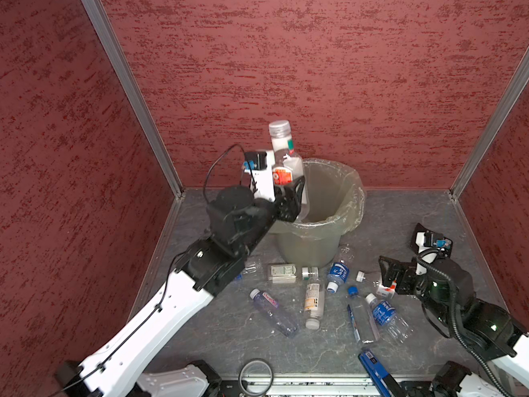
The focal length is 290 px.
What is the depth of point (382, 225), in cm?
113.2
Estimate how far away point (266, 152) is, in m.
0.51
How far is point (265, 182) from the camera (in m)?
0.52
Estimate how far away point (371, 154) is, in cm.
111.3
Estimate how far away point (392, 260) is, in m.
0.64
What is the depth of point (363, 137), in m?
1.06
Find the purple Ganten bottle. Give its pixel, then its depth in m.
(268, 305), 0.871 m
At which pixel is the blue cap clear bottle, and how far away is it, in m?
(365, 327), 0.865 m
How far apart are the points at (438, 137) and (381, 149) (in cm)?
20.3
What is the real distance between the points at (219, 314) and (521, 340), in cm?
76.1
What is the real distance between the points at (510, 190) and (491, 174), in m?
0.12
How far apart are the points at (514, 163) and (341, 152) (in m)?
0.57
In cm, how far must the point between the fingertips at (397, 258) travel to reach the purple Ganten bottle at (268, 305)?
40.3
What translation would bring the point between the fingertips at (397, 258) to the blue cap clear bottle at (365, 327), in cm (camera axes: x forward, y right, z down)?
14.4, -5.0, 22.6
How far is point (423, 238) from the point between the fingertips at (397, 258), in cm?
11.9
